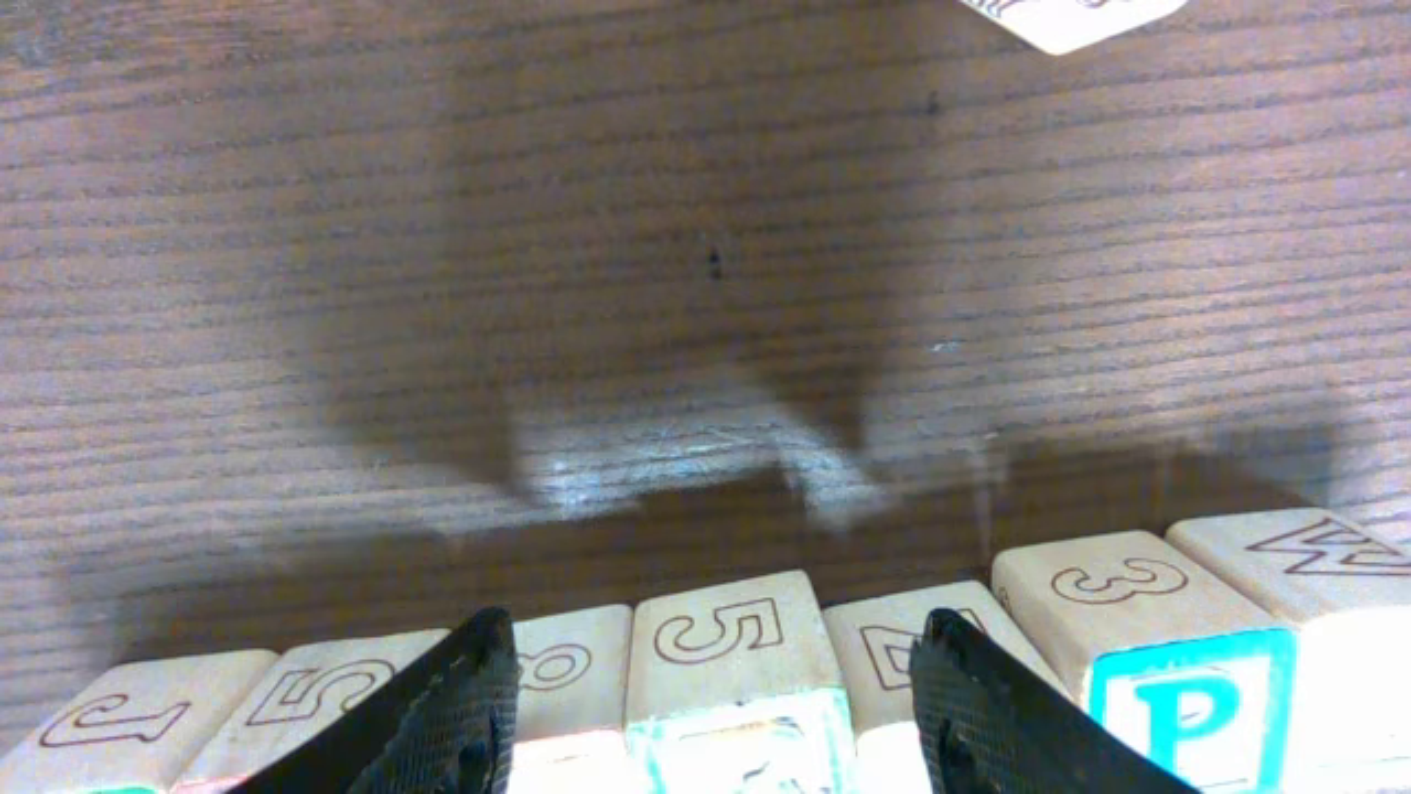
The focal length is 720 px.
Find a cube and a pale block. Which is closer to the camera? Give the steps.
Cube: at (874, 627), depth ≈ 11.3 cm
Pale block: at (737, 695), depth ≈ 9.2 cm
Depths: 9.2 < 11.3
Closer: pale block
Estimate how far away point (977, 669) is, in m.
0.075
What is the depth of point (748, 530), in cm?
12.0
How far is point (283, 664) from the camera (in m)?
0.115
